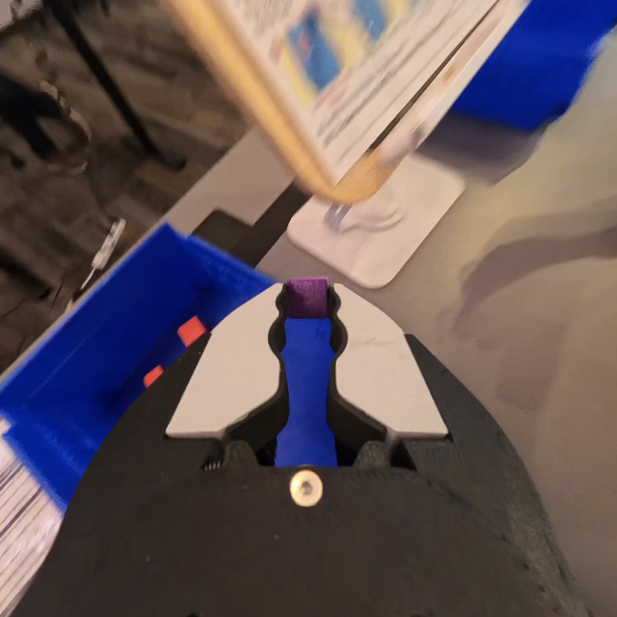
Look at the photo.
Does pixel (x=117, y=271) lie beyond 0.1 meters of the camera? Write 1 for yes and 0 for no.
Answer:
1
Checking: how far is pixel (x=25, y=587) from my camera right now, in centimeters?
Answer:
about 23.8 centimeters
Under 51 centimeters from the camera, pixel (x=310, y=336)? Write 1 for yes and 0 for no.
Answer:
1
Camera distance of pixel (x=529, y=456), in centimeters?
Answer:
about 24.8 centimeters
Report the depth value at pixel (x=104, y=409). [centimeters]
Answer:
about 29.2 centimeters
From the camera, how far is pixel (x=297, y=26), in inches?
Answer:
about 5.5 inches
